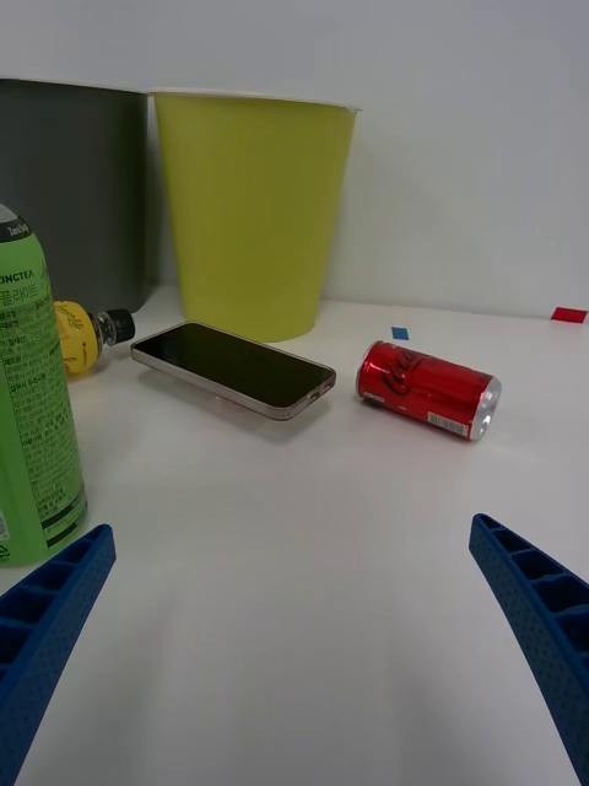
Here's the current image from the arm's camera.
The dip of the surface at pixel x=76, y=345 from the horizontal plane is 82°.
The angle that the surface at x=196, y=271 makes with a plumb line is 6°.
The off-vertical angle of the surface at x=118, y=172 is 5°.
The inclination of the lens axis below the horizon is 29°.
